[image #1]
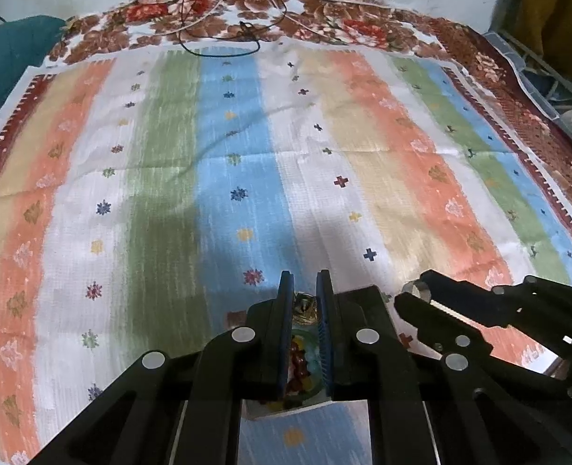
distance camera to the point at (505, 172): 487 millimeters
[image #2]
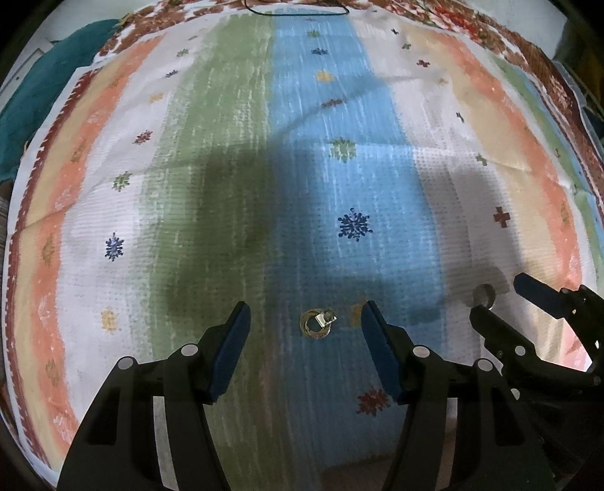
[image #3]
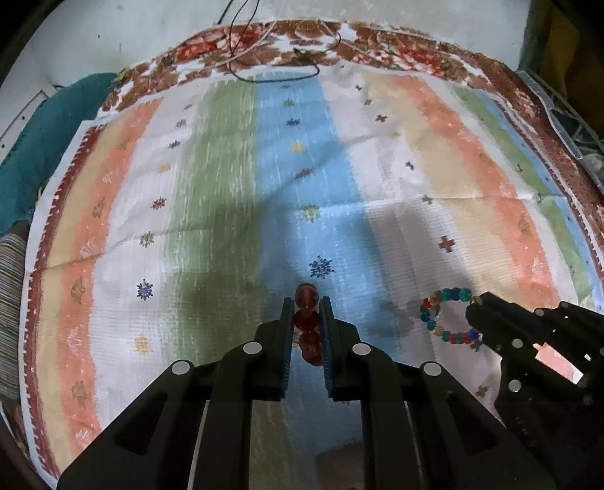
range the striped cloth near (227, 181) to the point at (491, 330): 291 millimeters
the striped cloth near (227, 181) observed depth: 260 millimeters
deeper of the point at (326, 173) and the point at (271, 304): the point at (326, 173)
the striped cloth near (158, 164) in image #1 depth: 377 millimeters
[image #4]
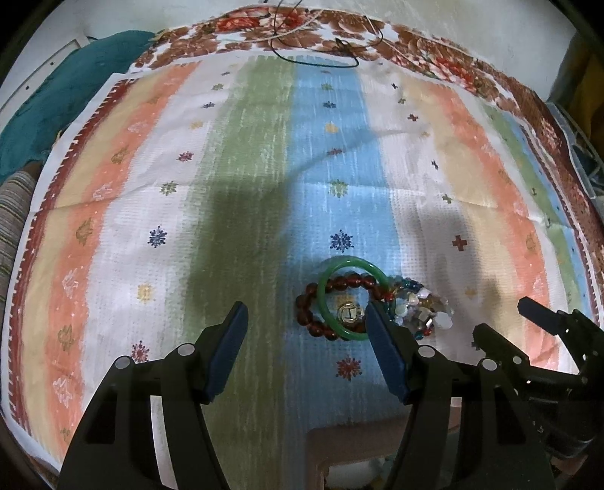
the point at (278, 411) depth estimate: 152 millimeters
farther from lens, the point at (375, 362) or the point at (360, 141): the point at (360, 141)
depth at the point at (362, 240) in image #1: 351 millimeters
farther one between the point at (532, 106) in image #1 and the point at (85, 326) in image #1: the point at (532, 106) in image #1
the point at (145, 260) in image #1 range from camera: 301 millimeters
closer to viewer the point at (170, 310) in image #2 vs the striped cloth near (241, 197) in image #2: the point at (170, 310) in image #2
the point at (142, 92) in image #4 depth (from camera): 317 millimeters
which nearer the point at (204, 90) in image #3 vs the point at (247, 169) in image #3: the point at (247, 169) in image #3
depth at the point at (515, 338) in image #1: 294 millimeters
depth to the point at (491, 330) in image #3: 97 millimeters
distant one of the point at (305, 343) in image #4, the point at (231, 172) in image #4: the point at (231, 172) in image #4
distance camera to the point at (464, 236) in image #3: 227 millimeters
